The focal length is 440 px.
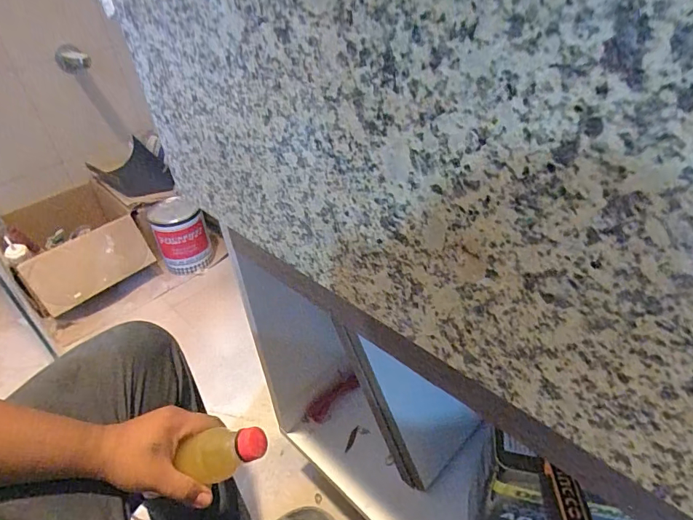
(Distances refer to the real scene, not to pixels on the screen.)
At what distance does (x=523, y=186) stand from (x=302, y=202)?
16.0 centimetres

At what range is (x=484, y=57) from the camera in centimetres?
16.4

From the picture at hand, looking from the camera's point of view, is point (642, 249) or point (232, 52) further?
point (232, 52)

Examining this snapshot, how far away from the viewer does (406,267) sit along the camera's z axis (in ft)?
0.837

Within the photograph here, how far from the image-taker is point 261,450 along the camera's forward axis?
1.392ft

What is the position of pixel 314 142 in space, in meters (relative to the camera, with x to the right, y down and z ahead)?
(-0.019, -0.069, 0.257)

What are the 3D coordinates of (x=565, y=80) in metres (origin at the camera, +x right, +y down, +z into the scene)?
(0.072, -0.059, 0.148)

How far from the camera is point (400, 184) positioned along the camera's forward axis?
224 mm

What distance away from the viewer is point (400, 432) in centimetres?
66.7

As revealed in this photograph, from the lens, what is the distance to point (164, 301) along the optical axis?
4.567 ft

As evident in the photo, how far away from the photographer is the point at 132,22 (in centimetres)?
34.6

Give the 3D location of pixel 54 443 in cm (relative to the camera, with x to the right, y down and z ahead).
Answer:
(-27.7, 17.4, 40.3)

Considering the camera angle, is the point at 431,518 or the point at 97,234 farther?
the point at 97,234

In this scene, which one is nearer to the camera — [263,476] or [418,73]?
[418,73]

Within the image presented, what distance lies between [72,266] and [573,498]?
1383mm

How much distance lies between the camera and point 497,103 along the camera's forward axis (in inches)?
6.58

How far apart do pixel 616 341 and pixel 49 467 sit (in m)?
0.478

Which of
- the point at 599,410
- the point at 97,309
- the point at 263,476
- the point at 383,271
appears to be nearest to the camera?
the point at 599,410

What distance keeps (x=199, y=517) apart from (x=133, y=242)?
974 millimetres

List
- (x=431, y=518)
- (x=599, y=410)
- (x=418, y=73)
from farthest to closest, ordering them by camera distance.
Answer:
(x=431, y=518) > (x=599, y=410) > (x=418, y=73)

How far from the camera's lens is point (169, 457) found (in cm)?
43.4

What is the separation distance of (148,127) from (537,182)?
1616 mm

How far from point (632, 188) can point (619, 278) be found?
37 mm
